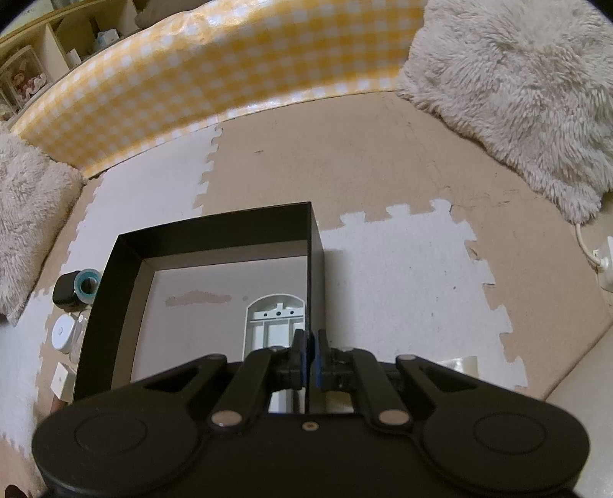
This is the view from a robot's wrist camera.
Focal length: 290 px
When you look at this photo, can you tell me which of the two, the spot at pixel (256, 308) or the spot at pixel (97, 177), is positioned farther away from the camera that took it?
It's the spot at pixel (97, 177).
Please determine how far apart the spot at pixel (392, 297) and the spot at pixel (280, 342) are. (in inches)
Somewhere around 4 inches.
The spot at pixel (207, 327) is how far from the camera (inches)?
Close to 10 inches.
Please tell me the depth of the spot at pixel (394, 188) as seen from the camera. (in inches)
It's about 12 inches away.
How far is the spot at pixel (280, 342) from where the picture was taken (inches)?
About 8 inches.
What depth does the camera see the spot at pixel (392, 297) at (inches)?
Maybe 9 inches.
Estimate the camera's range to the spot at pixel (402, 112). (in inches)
About 15 inches.
